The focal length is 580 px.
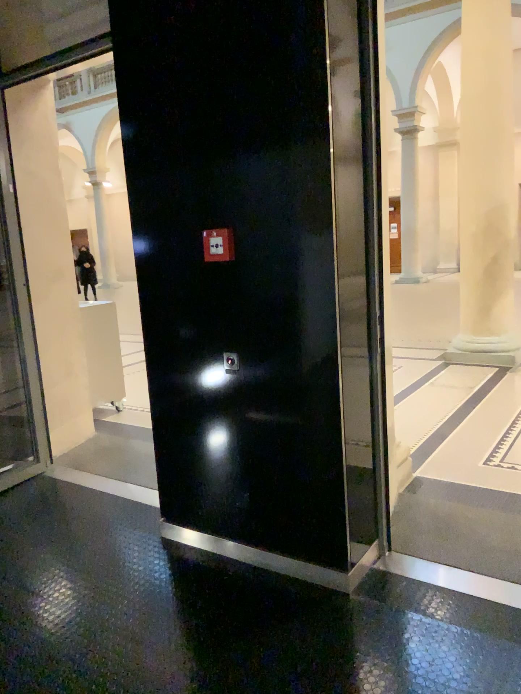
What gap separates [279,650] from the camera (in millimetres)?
2123

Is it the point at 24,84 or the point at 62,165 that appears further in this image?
the point at 62,165

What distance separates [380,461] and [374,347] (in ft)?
1.91

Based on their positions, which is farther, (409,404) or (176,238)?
(409,404)

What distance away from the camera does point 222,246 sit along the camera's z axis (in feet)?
8.00

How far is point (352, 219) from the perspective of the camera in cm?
232

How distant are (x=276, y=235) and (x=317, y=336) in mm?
431

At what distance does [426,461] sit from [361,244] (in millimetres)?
1875

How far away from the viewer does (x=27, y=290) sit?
12.6ft

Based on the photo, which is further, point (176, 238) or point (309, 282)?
point (176, 238)

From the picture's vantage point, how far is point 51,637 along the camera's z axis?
7.60 feet

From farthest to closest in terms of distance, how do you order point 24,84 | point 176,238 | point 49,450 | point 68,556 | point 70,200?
point 70,200 → point 49,450 → point 24,84 → point 68,556 → point 176,238

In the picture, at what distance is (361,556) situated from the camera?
2.55 meters

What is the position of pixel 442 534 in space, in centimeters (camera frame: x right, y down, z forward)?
(88, 94, 280)

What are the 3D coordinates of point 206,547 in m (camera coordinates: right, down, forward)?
(-0.25, 1.00, 2.78)

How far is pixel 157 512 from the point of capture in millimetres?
3154

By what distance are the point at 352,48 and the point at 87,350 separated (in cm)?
347

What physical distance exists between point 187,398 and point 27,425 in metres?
1.75

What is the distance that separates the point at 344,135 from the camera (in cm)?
226

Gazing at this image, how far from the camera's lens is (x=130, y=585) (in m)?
2.58

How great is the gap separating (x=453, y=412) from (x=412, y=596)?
2440mm

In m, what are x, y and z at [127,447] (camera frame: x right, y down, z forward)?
(-0.98, 0.81, 4.33)

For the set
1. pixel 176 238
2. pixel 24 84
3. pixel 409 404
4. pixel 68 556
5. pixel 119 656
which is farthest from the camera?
pixel 409 404
